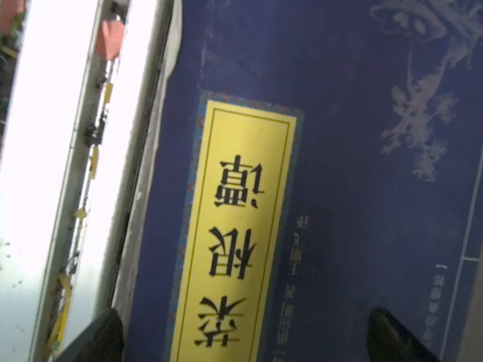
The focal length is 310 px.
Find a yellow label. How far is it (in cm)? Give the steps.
Position in the image: (246, 144)
Edges: (185, 249), (272, 262)
Span in the image = sqrt((272 - 185)**2 + (262 - 249)**2) = 88 px
Real span ~ 3.1 cm
Depth = focal length * real span / span in the image = 310 * 3.1 / 88 = 10.9 cm
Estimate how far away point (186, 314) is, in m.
0.107
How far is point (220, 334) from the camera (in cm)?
10.9
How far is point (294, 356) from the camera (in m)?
0.113
